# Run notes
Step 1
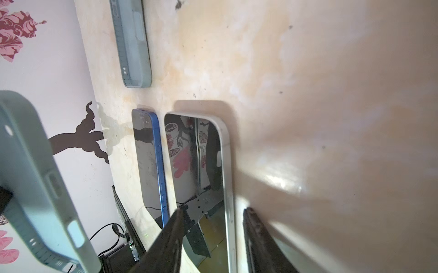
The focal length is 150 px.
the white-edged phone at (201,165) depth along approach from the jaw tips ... 3.0 centimeters
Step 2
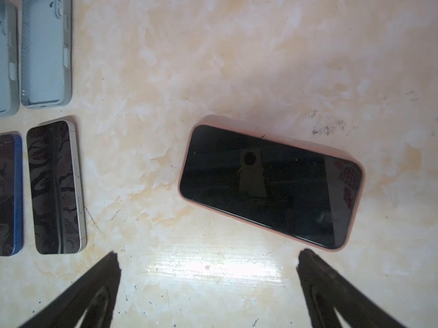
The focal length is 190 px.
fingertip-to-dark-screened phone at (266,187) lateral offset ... Right 5.3 centimeters
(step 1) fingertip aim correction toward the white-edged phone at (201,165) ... Left 0.7 centimeters, up 1.3 centimeters
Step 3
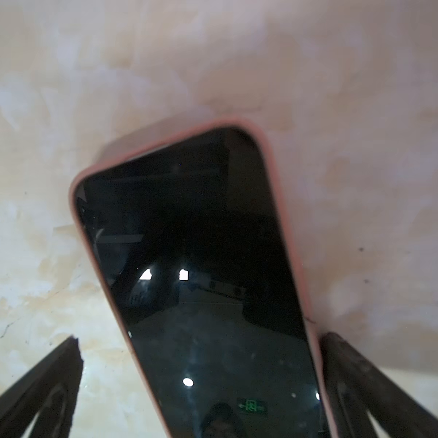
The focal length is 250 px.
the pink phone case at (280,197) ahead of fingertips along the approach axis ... 1.5 centimeters
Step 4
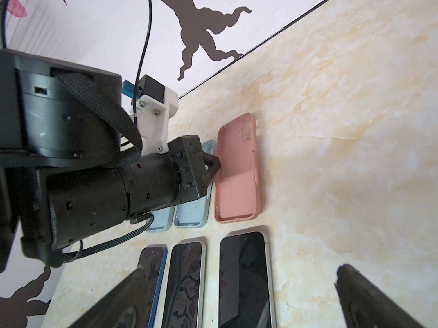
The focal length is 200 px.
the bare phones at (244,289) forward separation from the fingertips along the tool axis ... 7.9 centimeters
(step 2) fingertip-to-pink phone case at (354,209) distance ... 12.8 centimeters
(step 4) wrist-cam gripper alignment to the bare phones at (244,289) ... Right 0.5 centimeters, down 13.4 centimeters
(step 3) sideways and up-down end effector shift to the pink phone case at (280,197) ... Right 2.9 centimeters, up 5.2 centimeters
